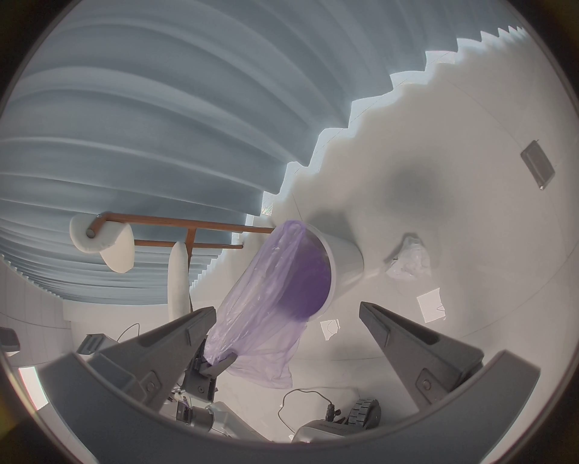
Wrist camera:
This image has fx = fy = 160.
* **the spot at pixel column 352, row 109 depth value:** 49.9 centimeters.
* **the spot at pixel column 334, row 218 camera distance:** 54.1 centimeters.
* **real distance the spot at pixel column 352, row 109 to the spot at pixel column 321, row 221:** 47.7 centimeters.
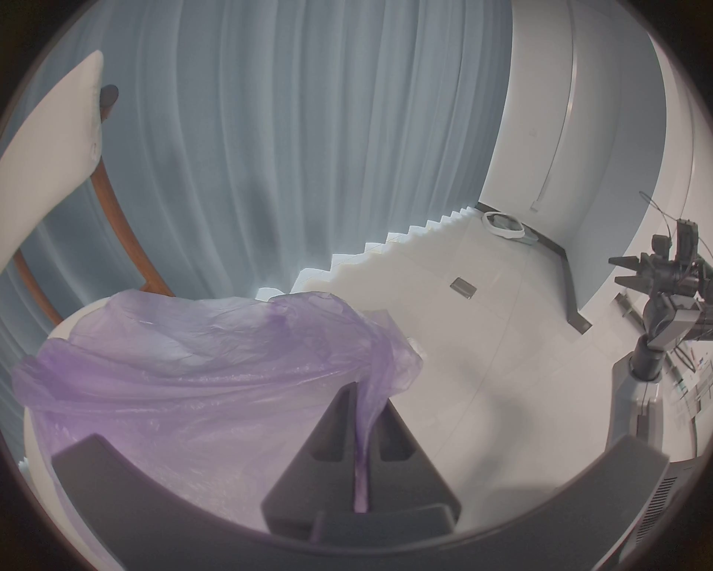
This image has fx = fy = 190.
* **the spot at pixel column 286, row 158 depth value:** 51.4 centimeters.
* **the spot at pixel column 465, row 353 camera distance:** 62.5 centimeters.
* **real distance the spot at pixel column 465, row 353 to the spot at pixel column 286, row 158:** 90.2 centimeters.
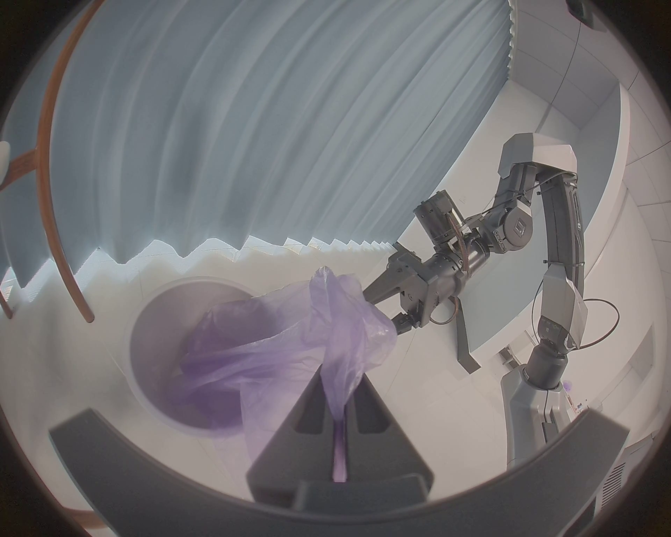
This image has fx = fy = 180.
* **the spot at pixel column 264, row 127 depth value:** 43.7 centimeters.
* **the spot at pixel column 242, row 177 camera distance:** 51.4 centimeters.
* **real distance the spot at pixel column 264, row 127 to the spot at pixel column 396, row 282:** 58.2 centimeters.
